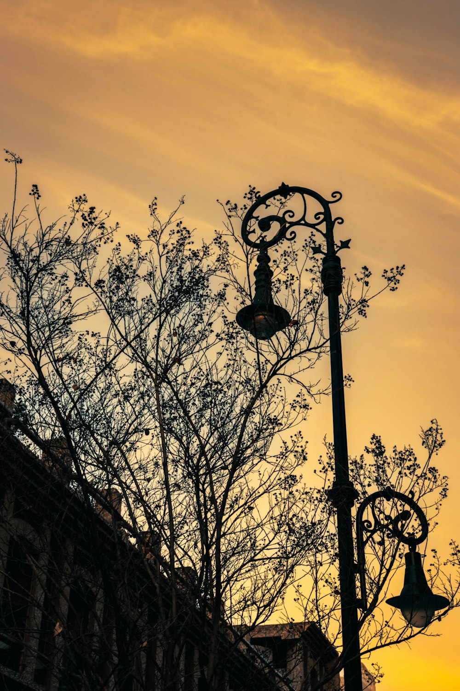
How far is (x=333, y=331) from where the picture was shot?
823 centimetres

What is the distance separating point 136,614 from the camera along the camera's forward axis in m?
8.94

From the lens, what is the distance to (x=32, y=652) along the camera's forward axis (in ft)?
32.7

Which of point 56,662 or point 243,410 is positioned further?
point 56,662

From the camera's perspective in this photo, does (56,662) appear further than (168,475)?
Yes

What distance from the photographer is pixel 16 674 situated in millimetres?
13383

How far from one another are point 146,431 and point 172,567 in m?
2.14

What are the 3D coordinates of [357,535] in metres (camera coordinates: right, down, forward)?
(1.37, 2.04, 7.68)

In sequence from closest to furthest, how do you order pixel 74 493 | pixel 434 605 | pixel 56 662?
pixel 434 605 → pixel 74 493 → pixel 56 662

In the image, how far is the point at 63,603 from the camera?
1595 cm

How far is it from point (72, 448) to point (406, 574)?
4257 millimetres

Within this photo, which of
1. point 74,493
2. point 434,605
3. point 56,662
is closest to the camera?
point 434,605

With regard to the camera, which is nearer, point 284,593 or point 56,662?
point 284,593

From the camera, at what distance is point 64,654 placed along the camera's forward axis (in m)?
8.03

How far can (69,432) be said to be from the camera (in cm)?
959

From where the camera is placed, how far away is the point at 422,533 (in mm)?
8148

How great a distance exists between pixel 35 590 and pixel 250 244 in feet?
28.8

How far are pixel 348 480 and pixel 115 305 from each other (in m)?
4.72

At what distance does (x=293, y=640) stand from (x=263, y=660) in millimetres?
523

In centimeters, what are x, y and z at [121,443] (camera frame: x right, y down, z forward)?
(-150, 135, 988)

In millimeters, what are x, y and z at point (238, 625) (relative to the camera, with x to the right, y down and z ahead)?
(113, 3714, 9461)

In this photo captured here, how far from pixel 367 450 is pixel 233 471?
67.0 inches

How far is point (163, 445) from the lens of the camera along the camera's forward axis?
945cm
